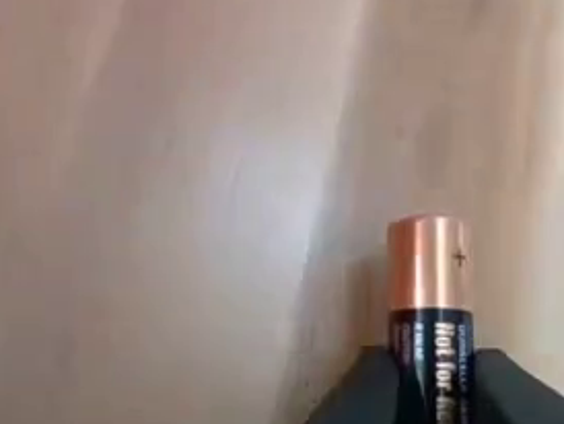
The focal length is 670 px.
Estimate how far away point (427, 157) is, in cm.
12.8
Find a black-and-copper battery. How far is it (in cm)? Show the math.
Location: (431, 328)
Edge pixels: (403, 374), (473, 372)
Apparent size = √((473 − 403)² + (374 − 372)²) = 70 px
True size ≈ 1.0 cm
Depth = focal length × true size / apparent size = 670 × 1.0 / 70 = 9.6 cm
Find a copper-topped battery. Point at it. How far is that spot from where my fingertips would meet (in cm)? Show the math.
Where the fingertips would meet: pixel (440, 385), depth ≈ 11.0 cm
Copper-topped battery: pixel (427, 235), depth ≈ 9.9 cm
Ahead = object depth − fingertip depth = 9.9 − 11.0 = -1.1 cm
Right of the fingertips ≈ -0.3 cm
Down from the fingertips ≈ -2.4 cm
Distance = √(ahead² + right² + down²) = √((-1.1)² + (-0.3)² + (-2.4)²) = 2.7 cm
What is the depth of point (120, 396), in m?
0.101
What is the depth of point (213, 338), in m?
0.107
